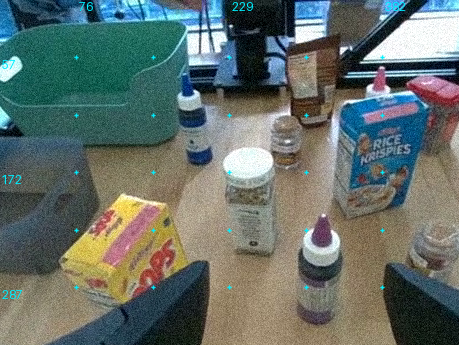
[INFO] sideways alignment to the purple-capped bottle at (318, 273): 3.3 centimeters right
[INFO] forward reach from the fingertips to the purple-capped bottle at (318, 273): 15.7 centimeters
